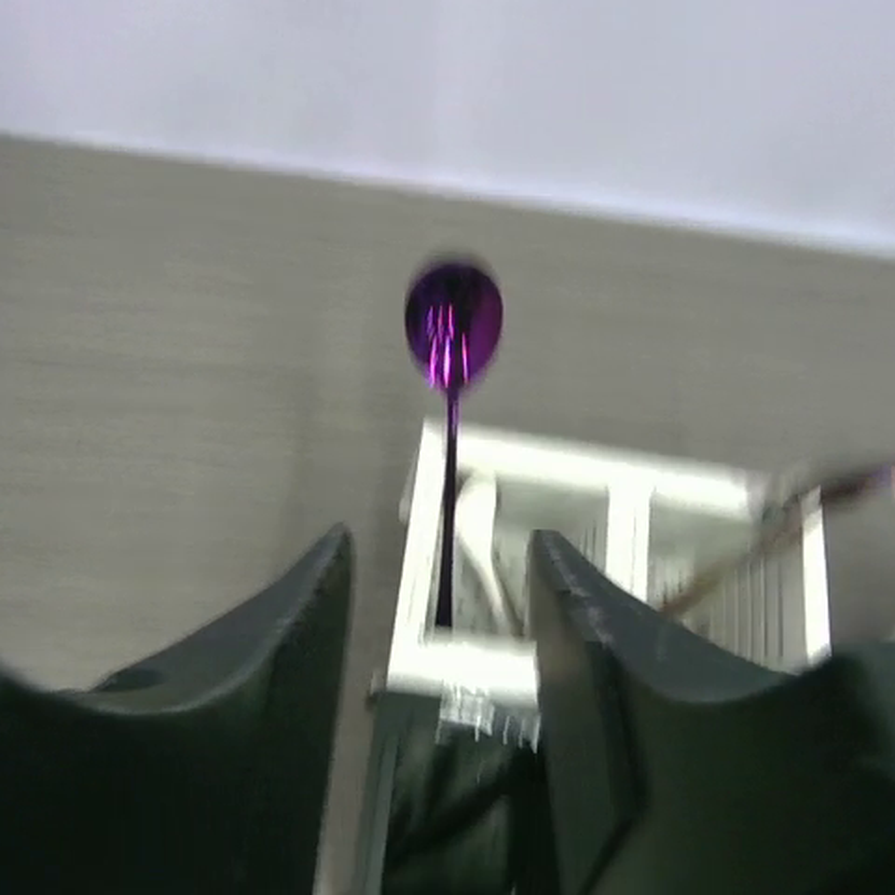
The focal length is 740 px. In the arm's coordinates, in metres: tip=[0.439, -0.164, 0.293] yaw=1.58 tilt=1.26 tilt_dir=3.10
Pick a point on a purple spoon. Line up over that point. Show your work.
Purple spoon: pixel (455, 306)
Where the gripper would land: (392, 637)
Error right in the picture ≈ 0.018 m
Error up in the picture ≈ 0.119 m
Picture right, in the arm's axes = (cos(yaw), sin(yaw)) = (cos(1.58), sin(1.58)) = (-0.009, 1.000)
Picture up, in the arm's axes = (-sin(yaw), cos(yaw)) = (-1.000, -0.009)
Move = error right * picture right + error up * picture up = 0.018 * (-0.009, 1.000) + 0.119 * (-1.000, -0.009) = (-0.119, 0.017) m
New position = tip + move = (0.439, -0.164) + (-0.119, 0.017) = (0.320, -0.147) m
Length of the move = sqrt((-0.119)^2 + 0.017^2) = 0.120 m
Lined up already (within 0.02 m)? 0.120 >= 0.02, so no
